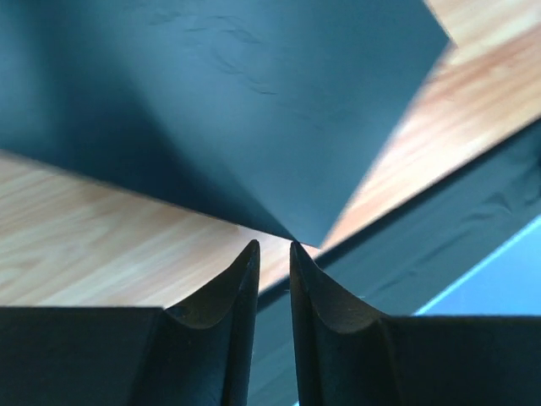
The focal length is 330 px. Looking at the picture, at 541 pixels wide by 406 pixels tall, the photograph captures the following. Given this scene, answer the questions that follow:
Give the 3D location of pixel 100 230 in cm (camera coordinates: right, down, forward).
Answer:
(-6.5, 0.9, 12.2)

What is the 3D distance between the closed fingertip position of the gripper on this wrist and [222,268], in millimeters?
29

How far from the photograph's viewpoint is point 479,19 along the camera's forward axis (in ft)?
0.54

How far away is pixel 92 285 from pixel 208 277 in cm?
4.9

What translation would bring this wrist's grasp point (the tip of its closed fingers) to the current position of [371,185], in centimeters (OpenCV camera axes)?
(5.4, -3.1, 3.5)

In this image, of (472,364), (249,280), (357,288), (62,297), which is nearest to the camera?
(472,364)

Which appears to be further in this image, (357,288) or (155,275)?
(357,288)

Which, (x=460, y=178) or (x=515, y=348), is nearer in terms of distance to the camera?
(x=515, y=348)

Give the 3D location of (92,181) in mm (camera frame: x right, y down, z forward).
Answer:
(-62, -8, 111)

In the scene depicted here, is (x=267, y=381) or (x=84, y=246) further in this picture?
(x=267, y=381)

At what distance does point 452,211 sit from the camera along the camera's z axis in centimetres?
23.5

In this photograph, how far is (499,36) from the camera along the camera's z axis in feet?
0.58

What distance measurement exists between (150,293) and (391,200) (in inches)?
5.64

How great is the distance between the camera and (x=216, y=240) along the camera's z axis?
150mm

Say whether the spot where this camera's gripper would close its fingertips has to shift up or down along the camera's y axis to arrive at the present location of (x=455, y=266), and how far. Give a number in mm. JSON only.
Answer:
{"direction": "down", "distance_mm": 30}

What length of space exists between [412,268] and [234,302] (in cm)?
19.7

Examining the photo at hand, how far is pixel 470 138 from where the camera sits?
0.686 feet

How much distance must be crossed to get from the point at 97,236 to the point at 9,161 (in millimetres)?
37

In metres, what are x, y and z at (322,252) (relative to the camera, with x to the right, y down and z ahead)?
(0.027, 0.027, 0.192)

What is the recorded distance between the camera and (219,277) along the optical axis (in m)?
0.10

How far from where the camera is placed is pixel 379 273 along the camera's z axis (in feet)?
0.74

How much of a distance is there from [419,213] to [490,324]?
19.9 centimetres

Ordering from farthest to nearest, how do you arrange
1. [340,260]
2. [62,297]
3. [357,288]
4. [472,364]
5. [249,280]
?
[357,288], [340,260], [62,297], [249,280], [472,364]

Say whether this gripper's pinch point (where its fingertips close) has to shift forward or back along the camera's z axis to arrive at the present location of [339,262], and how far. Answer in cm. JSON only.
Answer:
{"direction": "forward", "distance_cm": 5.2}

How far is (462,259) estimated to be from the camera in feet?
0.91

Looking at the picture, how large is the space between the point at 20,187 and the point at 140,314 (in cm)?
9.7

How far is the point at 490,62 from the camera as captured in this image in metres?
0.18
